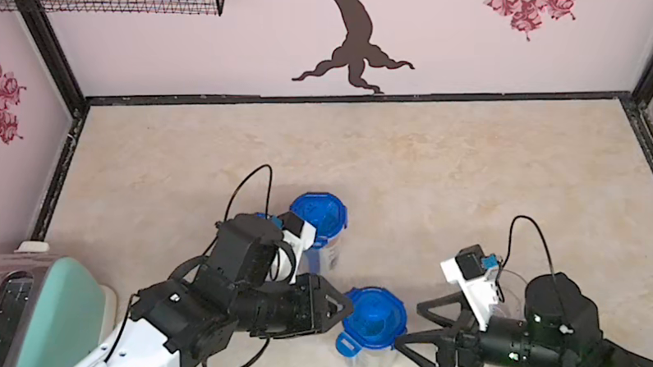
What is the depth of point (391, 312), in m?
0.79
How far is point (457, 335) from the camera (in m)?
0.68
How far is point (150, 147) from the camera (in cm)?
116.8
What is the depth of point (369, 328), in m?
0.77
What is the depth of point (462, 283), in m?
0.70
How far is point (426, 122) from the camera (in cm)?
120.6
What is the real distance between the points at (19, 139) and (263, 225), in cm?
65.8
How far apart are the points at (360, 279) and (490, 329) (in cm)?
30.9
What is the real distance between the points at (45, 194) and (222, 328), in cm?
73.7
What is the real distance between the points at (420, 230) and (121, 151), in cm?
59.4
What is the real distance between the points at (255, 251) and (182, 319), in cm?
9.7
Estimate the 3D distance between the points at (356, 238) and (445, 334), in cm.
36.8
